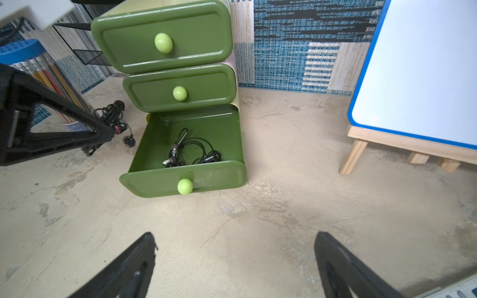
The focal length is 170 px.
The Euclidean distance from the gripper fingertips to the whiteboard at (426, 64) is 285 mm.
